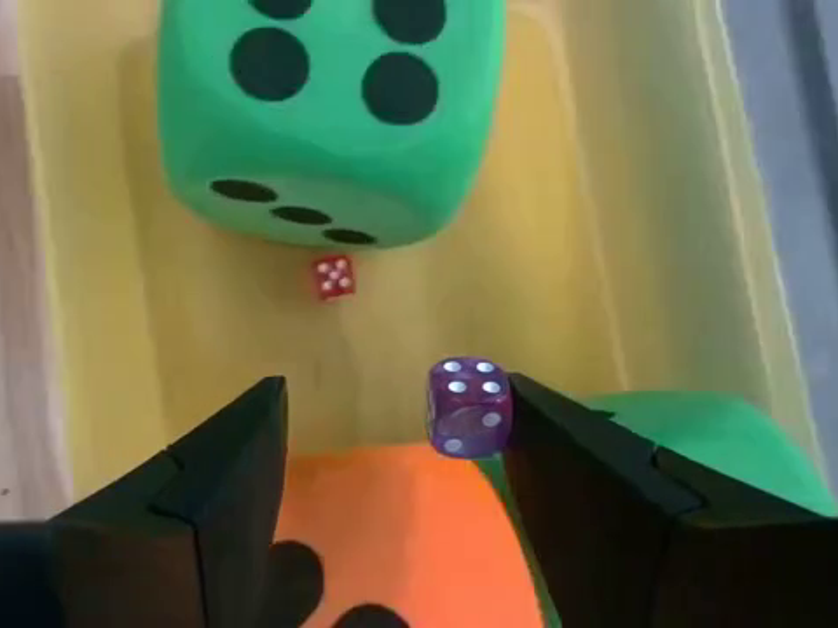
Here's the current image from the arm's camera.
If the small red die at pixel (334,276) and the orange die at pixel (395,541) swapped places, would the small red die at pixel (334,276) end up closer to the camera than it is now?
Yes

If the image is cropped to the columns between its right edge and the small red die at pixel (334,276)'s center, is the small purple die at pixel (467,405)'s center inside the crop?
Yes

Does the yellow tray at pixel (56,299) appear somewhere other than left of the photo's centre?
No

To move the view from the small red die at pixel (334,276) over to the small purple die at pixel (467,405), should the frame pan left or right?
Right

